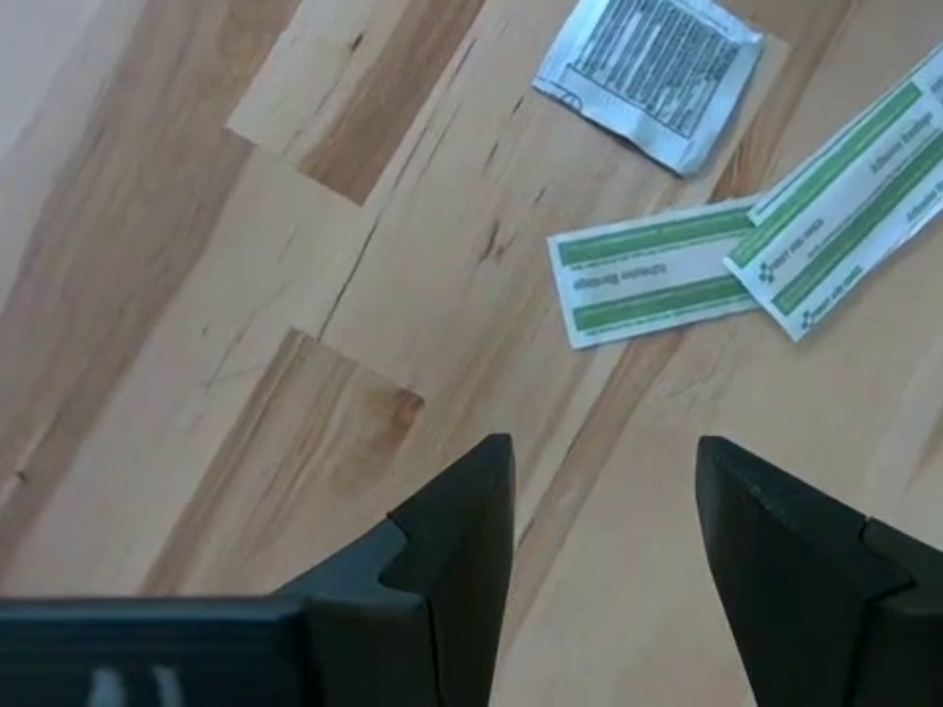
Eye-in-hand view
**What movement along the gripper's own three axes takes its tips to the lone white packet seen at (653, 67)?
A. 2 centimeters to the right, then 7 centimeters down, then 11 centimeters forward
B. 2 centimeters to the right, then 7 centimeters up, then 11 centimeters forward**
B

